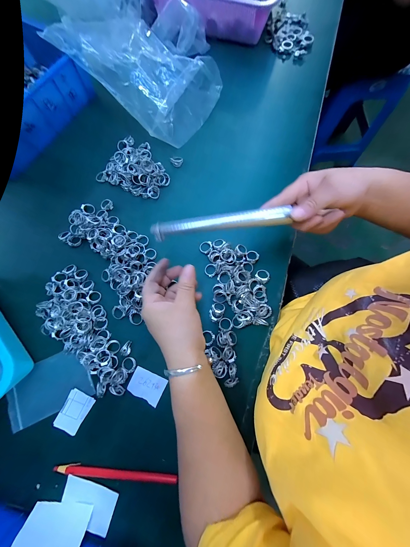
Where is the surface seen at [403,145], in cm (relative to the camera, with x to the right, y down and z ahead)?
(112.4, -72.5, 114.5)

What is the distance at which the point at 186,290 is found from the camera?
0.24 meters

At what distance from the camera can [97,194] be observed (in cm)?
39.2

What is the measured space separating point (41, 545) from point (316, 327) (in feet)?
1.33

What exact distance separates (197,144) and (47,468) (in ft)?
1.94

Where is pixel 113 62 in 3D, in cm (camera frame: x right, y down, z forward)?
(-17.0, -39.2, 37.7)

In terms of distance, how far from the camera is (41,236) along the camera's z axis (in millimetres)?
373

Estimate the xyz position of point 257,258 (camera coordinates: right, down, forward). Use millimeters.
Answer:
(90, -26, 346)

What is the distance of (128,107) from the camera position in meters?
0.40

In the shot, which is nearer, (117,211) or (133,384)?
(133,384)

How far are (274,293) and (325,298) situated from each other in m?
0.10

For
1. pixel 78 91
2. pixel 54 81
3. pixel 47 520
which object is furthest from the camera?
pixel 78 91

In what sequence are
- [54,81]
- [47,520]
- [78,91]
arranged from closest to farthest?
1. [47,520]
2. [54,81]
3. [78,91]

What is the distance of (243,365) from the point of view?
0.31 meters

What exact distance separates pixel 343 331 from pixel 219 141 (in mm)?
413

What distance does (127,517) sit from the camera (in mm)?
269

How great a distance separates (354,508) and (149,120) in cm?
57.1

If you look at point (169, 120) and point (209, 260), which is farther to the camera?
point (169, 120)

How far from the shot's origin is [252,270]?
34.6 cm

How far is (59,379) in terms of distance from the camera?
30.8 cm

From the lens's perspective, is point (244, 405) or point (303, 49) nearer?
point (244, 405)

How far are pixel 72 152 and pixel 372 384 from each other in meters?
0.59

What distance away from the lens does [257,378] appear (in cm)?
30.8
